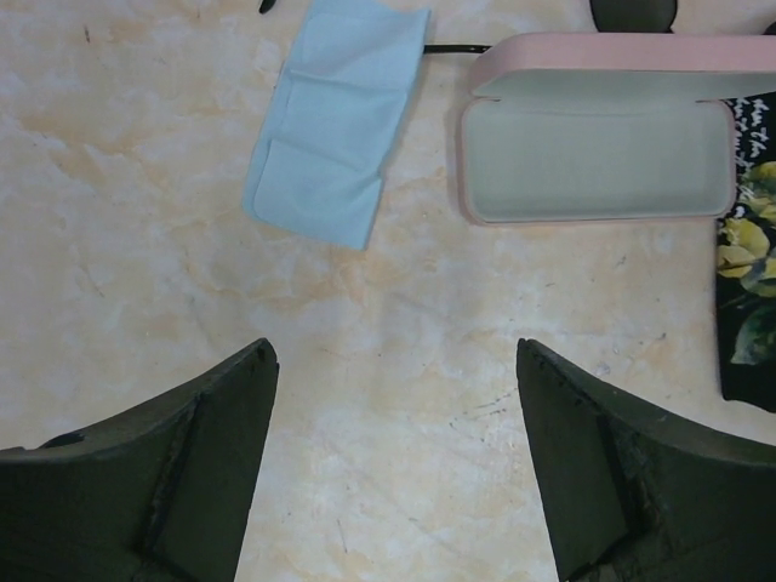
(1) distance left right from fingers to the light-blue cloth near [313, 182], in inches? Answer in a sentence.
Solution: The off-center distance of the light-blue cloth near [313, 182] from the gripper centerline is 1.8 in to the left.
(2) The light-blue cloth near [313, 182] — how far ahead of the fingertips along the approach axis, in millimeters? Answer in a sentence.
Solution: The gripper's remaining advance to be level with the light-blue cloth near [313, 182] is 123 mm.
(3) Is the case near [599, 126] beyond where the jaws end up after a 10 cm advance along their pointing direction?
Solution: yes
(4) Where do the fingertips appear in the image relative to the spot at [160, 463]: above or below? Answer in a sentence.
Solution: The fingertips appear above the spot at [160, 463] in the image.
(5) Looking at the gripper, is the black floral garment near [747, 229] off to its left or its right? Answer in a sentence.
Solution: To reach the black floral garment near [747, 229], the hand has to go right.
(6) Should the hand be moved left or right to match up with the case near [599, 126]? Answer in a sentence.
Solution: To center on the case near [599, 126], the arm must translate right.
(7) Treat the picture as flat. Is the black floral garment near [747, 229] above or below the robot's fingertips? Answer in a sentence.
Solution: The black floral garment near [747, 229] appears above the robot's fingertips in the picture.
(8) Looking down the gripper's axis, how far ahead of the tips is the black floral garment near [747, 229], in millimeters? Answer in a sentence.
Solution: In the gripper's forward direction, the gap from the tips to the black floral garment near [747, 229] measures 122 mm.
